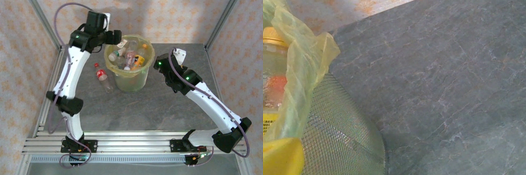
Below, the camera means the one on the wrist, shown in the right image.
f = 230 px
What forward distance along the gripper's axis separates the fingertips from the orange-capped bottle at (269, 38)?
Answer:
14.7 cm
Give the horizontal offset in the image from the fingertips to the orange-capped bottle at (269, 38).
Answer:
Left by 14.7 cm
